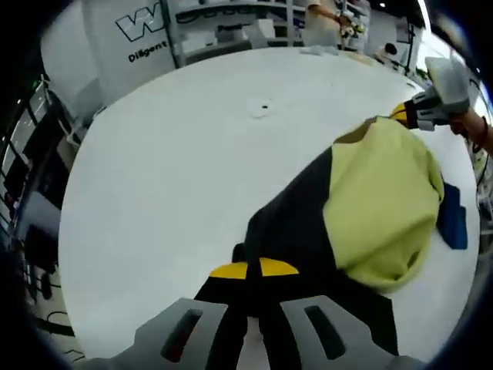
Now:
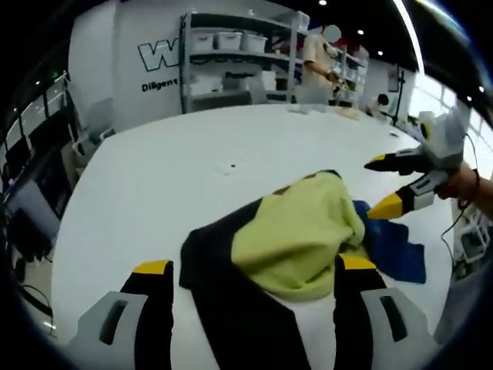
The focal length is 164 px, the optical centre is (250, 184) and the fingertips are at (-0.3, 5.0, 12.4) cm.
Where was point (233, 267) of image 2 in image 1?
[335, 263]
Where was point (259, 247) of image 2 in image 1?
[371, 229]
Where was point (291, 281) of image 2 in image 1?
[395, 269]
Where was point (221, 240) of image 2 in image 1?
[295, 224]
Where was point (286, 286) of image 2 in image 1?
[387, 276]
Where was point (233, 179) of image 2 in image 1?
[268, 123]
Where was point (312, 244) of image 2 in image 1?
[428, 216]
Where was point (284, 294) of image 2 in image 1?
[383, 286]
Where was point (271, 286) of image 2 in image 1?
[371, 279]
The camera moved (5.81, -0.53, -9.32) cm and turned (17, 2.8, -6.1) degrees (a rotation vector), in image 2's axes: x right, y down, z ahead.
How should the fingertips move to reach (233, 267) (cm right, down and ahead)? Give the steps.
Match in image 1: (335, 263)
Lens distortion: too large to triangulate
Depth by eye ≈ 15.8 cm
Right of the camera ≈ -1.8 cm
Down from the camera ≈ 8.8 cm
From the fingertips = (right, down, depth) − fingertips = (-1.8, 8.8, 15.8) − (-0.3, 5.0, 12.4) = (-1.5, 3.8, 3.4) cm
Between the fingers? no
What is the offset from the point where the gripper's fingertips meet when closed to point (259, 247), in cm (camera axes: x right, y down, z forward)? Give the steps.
Match in image 1: (371, 229)
Lens distortion: too large to triangulate
Depth by eye ≈ 16.1 cm
Right of the camera ≈ 1.0 cm
Down from the camera ≈ 6.6 cm
From the fingertips = (right, down, depth) − fingertips = (1.0, 6.6, 16.1) − (-0.3, 5.0, 12.4) = (1.3, 1.6, 3.7) cm
Between the fingers? no
